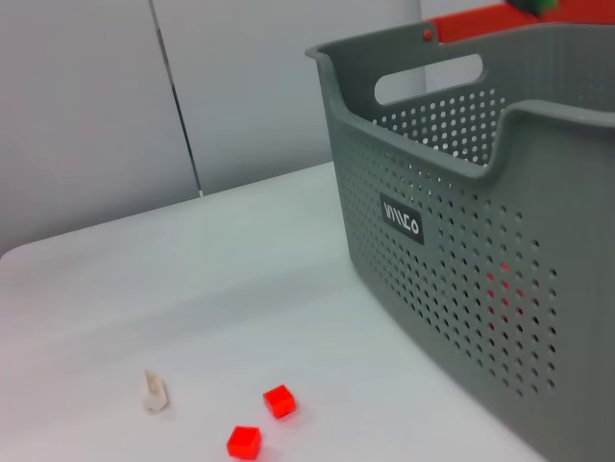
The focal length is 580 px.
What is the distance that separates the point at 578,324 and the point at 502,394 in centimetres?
9.3

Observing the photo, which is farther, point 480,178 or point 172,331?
point 172,331

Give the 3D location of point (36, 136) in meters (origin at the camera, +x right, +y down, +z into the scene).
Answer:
(-0.347, -0.121, 0.735)

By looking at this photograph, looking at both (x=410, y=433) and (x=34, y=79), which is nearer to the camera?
(x=410, y=433)

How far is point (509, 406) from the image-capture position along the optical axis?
326mm

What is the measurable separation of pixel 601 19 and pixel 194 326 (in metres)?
0.430

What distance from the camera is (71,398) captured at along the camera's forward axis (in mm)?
437

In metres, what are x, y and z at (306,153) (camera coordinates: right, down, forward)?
(-0.011, -0.119, 0.864)

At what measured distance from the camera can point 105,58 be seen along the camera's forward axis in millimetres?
730

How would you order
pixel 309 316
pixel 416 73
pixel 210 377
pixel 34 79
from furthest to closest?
pixel 416 73, pixel 34 79, pixel 309 316, pixel 210 377

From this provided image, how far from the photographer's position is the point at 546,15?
0.534 meters

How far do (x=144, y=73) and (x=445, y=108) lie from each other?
0.405 metres

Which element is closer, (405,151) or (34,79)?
(405,151)

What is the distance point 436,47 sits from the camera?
0.530m

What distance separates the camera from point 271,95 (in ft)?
2.679

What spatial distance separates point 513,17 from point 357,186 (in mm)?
241

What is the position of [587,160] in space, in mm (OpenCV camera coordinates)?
(100, -27, 215)

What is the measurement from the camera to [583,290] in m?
0.241

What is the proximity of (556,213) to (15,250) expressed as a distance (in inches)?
26.39

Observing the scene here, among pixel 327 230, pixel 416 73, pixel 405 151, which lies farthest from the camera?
pixel 416 73

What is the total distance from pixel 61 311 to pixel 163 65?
0.356m

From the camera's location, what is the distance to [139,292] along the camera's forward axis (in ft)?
1.871

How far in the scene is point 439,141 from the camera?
1.851 feet
